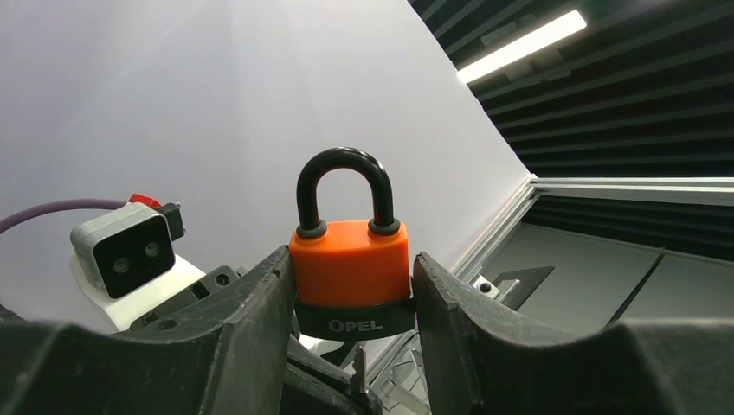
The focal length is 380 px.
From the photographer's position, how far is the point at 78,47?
67.5cm

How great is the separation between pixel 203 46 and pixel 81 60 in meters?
0.219

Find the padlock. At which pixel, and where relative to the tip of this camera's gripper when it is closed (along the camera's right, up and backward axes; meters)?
(349,255), offset (-0.001, 0.003, 0.027)

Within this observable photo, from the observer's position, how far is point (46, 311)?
0.698 m

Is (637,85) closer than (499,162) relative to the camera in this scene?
No

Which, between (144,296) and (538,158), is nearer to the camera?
(144,296)

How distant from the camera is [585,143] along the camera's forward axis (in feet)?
8.452

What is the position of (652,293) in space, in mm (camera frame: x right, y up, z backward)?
(2003, -566, -2535)

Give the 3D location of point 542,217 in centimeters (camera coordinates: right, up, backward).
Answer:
(177.2, -6.2, -362.5)

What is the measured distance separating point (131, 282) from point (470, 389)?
0.670ft

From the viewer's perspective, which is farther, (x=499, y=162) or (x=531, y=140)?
(x=531, y=140)

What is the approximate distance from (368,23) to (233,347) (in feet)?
2.640

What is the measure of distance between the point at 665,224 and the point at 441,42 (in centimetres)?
204.8

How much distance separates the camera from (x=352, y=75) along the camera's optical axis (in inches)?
30.28

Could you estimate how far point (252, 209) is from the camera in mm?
767

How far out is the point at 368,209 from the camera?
824 mm

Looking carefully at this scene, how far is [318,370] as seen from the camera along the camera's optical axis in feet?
0.581

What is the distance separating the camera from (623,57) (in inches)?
77.54
